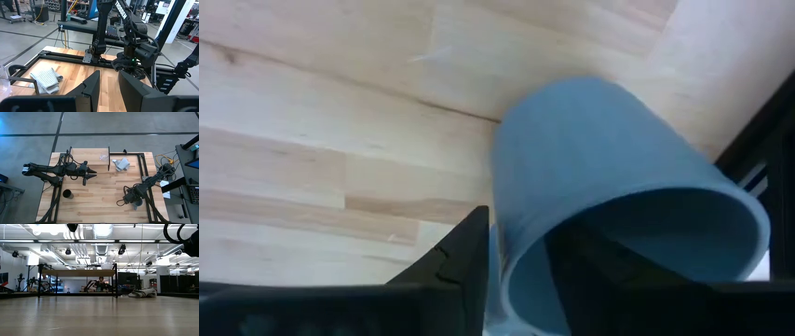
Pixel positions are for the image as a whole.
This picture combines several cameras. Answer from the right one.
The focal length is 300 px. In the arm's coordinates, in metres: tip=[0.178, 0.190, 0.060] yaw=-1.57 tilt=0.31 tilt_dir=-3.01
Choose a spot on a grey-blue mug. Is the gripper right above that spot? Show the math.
Grey-blue mug: at (608, 187)
Where the gripper would land: (511, 134)
Offset right in the image: about 0.021 m
Offset up in the image: about 0.025 m (measured in the arm's xy plane; from this camera angle, the point appears below the landing spot)
Image right, in the arm's axes = (cos(yaw), sin(yaw)) = (cos(-1.57), sin(-1.57)) = (0.001, -1.000)
Image up, in the arm's axes = (-sin(yaw), cos(yaw)) = (1.000, 0.001)
Move = offset right * image right + offset up * image up = 0.021 * (0.001, -1.000) + 0.025 * (1.000, 0.001) = (0.025, -0.021) m
New position = tip + move = (0.178, 0.190) + (0.025, -0.021) = (0.203, 0.169) m
Distance to move = sqrt(0.025^2 + (-0.021)^2) = 0.033 m
Lined up (within 0.02 m)? 0.033 >= 0.02, so no
